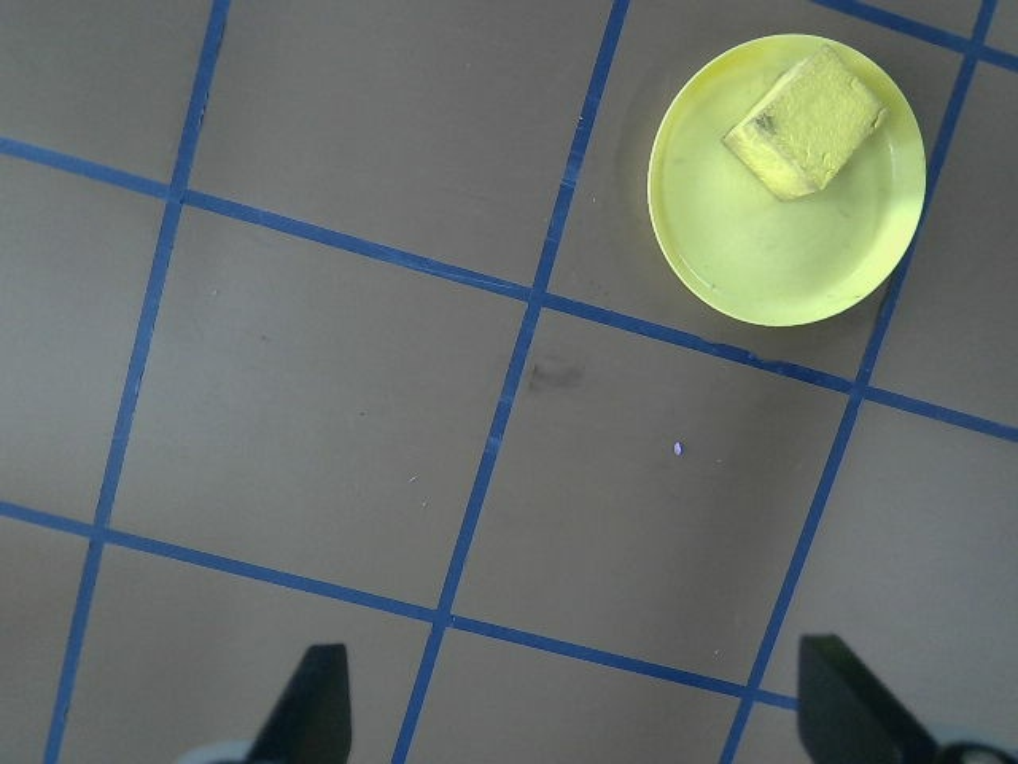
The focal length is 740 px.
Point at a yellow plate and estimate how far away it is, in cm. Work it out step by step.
Pixel: (775, 263)
Endpoints: (684, 282), (888, 78)
Span in the image = √((888 - 684)² + (282 - 78)²) = 288 px
Actual span ≈ 17.8 cm
Distance from the camera = focal length × actual span / span in the image = 740 × 17.8 / 288 = 45.7 cm
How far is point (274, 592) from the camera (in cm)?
52.6
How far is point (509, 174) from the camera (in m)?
0.491
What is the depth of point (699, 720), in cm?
55.8
